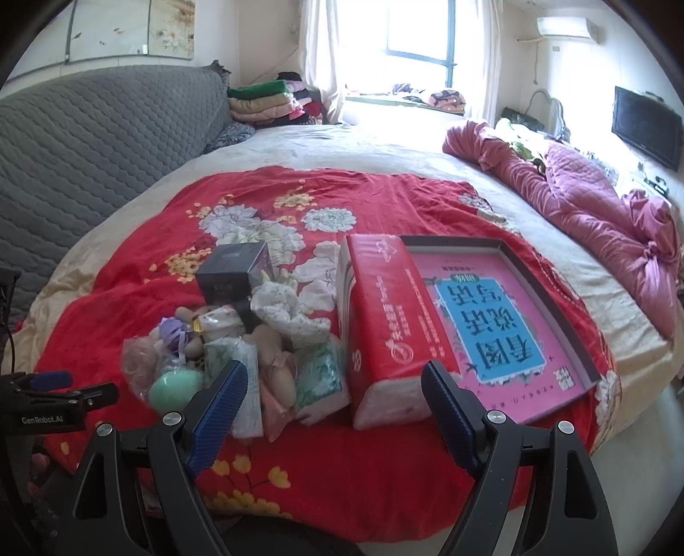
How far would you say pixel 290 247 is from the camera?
0.421 metres

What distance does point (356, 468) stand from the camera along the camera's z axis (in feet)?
0.605

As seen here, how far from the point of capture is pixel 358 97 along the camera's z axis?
2.319m

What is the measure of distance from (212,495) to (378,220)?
1.652ft

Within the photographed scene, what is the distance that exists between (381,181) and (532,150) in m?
0.862

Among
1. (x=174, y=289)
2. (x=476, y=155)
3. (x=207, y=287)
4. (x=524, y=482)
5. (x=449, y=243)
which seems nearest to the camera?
(x=524, y=482)

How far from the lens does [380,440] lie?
0.204m

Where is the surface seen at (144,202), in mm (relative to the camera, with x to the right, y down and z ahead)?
(-601, -281, 628)

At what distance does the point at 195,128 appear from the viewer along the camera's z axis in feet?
3.480

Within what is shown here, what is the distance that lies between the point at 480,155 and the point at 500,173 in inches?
5.28

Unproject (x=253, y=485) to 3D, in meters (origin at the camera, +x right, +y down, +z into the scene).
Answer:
(-0.068, 0.156, 0.164)

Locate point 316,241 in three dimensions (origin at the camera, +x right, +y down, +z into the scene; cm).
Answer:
(-3.3, -8.5, 43.2)

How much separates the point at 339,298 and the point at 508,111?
11.806 feet

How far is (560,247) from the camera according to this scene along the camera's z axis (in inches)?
18.72

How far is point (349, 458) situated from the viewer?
7.51 inches

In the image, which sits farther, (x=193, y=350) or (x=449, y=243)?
(x=449, y=243)

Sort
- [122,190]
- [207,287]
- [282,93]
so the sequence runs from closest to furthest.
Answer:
1. [207,287]
2. [122,190]
3. [282,93]

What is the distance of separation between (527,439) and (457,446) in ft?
0.079

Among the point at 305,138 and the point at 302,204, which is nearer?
the point at 302,204

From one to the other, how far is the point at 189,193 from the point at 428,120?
9.446 feet

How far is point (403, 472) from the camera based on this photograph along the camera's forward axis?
18.3 cm

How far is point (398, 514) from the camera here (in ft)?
0.540

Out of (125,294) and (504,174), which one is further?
(504,174)
